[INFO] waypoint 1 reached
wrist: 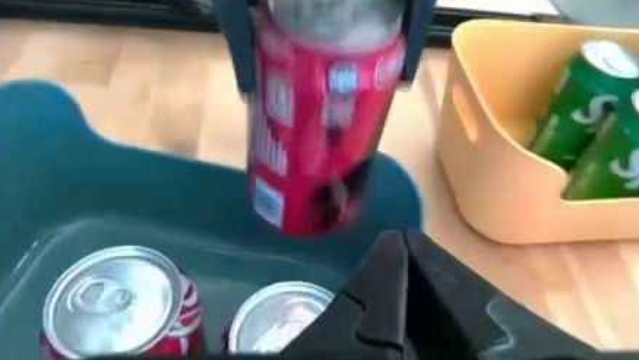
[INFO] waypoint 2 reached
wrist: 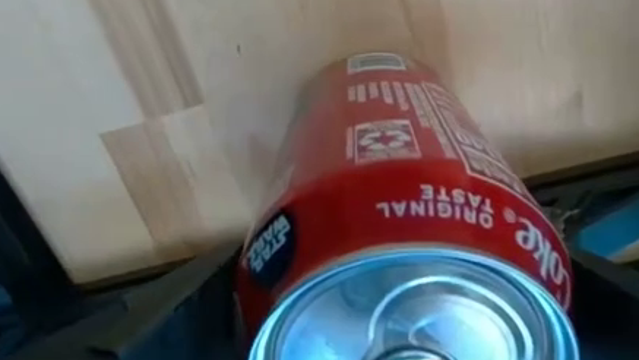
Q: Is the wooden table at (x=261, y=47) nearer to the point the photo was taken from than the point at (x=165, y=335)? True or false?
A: false
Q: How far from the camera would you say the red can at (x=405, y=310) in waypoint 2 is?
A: 7 cm
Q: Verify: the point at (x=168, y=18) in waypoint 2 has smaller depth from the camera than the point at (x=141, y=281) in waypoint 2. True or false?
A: true
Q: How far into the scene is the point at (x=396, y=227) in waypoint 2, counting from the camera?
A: 7 cm
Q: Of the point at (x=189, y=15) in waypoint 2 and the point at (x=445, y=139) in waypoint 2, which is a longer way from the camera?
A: the point at (x=189, y=15) in waypoint 2
